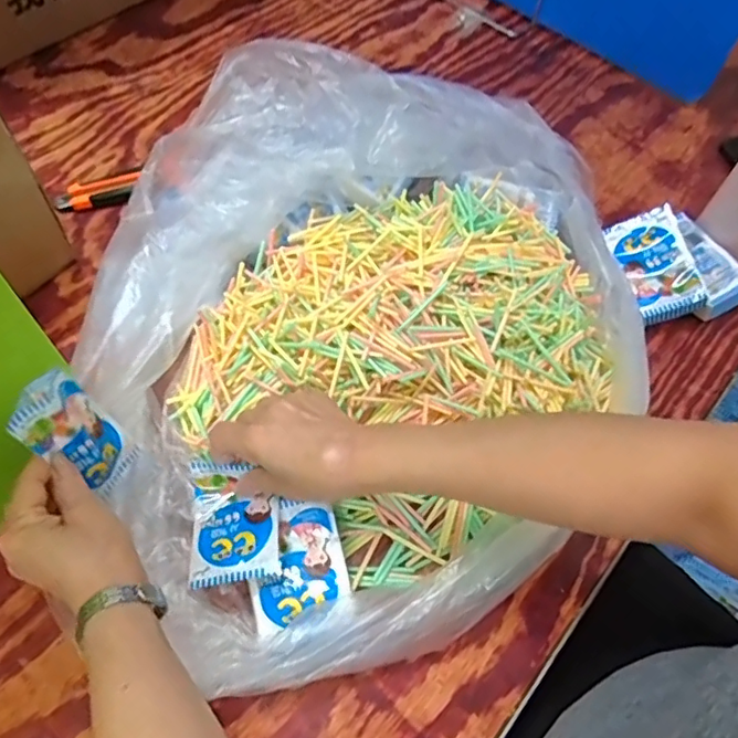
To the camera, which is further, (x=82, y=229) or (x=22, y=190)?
(x=82, y=229)

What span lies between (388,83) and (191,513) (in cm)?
42.1

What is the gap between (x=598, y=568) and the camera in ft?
1.594

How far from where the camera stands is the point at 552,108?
0.772 meters

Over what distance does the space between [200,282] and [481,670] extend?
1.276 feet

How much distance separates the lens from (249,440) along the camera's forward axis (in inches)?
16.68

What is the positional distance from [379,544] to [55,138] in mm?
588

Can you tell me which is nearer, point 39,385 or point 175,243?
point 39,385

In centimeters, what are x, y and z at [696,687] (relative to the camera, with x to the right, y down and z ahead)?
(14.1, 13.8, 26.6)

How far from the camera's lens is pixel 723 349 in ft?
1.944

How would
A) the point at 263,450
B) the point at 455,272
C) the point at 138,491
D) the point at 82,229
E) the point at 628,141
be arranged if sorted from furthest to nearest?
the point at 628,141 → the point at 82,229 → the point at 455,272 → the point at 138,491 → the point at 263,450

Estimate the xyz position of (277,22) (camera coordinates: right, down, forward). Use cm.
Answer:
(-12.7, -48.2, 85.8)

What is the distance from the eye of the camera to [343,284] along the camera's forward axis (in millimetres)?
572

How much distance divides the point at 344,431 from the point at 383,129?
0.314 metres

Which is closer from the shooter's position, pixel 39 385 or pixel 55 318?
pixel 39 385

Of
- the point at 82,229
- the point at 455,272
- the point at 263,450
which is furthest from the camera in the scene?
the point at 82,229

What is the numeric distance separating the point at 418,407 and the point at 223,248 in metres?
0.228

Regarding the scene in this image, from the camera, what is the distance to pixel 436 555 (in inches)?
18.96

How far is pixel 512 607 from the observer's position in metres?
0.473

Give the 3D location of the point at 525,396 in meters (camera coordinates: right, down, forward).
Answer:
(0.129, 0.022, 0.509)

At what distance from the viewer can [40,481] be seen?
1.373 ft

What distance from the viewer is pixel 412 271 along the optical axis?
55.4 cm

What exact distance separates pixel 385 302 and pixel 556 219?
0.211 m
